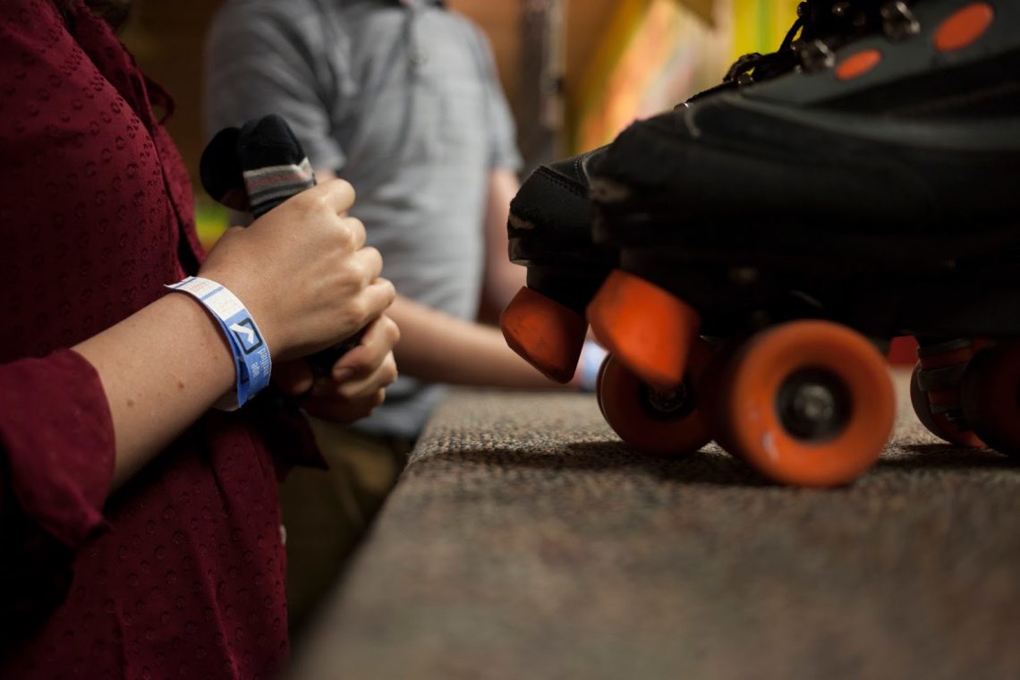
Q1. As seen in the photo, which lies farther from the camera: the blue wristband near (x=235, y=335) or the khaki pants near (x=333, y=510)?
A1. the khaki pants

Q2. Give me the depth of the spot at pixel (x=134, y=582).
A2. approximately 46.9 centimeters

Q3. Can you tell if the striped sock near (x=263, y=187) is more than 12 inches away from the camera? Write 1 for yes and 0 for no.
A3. 1

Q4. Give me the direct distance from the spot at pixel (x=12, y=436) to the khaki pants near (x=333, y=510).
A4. approximately 56.7 centimeters

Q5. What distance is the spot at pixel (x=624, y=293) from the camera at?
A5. approximately 41.3 centimeters

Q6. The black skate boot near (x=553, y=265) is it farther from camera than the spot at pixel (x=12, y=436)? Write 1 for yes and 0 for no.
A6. 1

